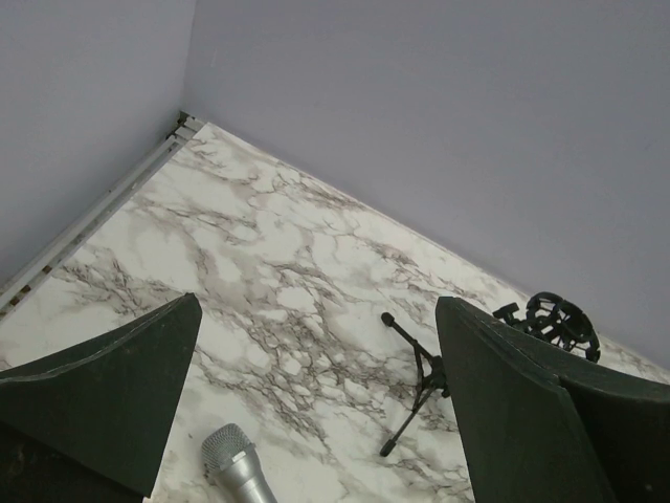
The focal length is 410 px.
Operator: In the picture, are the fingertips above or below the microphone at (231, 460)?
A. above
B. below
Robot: A.
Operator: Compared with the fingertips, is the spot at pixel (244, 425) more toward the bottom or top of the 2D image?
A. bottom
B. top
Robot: A.
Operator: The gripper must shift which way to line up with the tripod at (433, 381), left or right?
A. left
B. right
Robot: B.
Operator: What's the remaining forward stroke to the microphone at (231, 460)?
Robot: 1.6cm
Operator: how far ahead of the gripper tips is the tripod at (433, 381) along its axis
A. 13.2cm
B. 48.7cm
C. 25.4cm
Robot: A.
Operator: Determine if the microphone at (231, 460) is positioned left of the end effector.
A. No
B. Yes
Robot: B.
